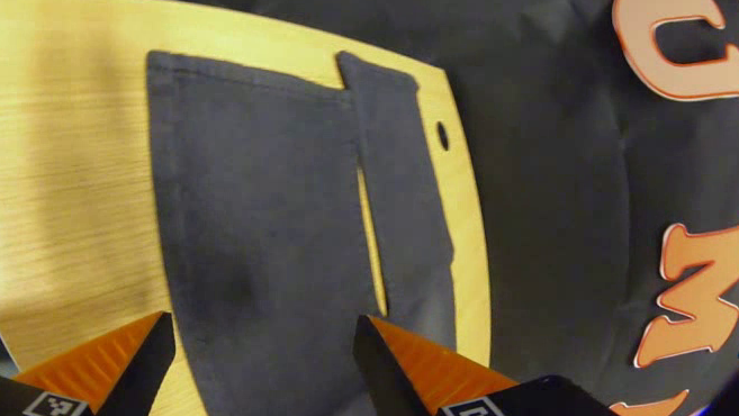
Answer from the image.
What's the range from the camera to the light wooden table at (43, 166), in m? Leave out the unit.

0.137

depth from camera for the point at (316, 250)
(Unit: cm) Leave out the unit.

33.1

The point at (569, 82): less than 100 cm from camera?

Yes.

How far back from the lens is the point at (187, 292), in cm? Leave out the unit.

21.4

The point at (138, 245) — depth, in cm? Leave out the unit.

18.8

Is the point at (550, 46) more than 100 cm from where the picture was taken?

No.

